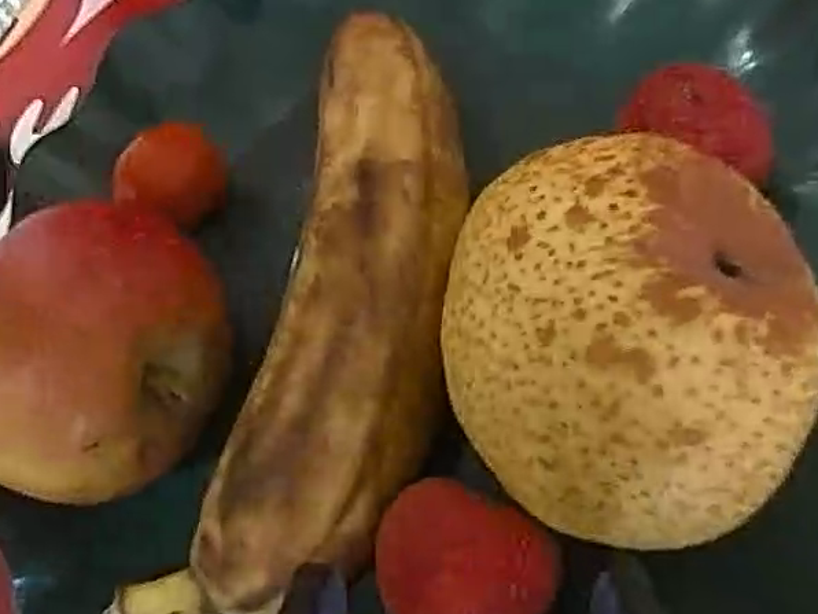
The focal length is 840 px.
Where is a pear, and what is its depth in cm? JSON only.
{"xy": [630, 345], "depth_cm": 11.5}
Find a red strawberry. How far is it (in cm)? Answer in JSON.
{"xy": [465, 565], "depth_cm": 13.9}
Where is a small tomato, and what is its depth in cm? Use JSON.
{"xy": [170, 173], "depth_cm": 19.8}
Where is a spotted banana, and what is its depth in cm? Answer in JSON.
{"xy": [356, 304], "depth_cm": 15.3}
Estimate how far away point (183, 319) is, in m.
0.161
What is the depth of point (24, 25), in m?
0.289
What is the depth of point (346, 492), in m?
0.148
